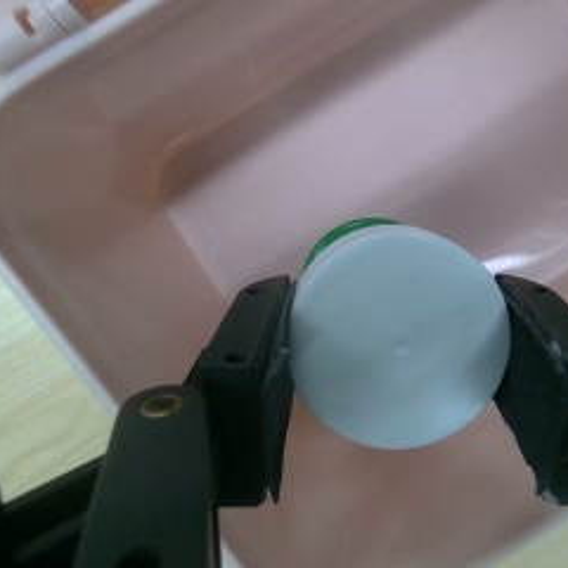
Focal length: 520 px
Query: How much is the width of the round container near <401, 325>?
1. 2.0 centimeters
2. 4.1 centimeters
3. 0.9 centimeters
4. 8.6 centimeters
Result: 2
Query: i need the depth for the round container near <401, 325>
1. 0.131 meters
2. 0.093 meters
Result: 2
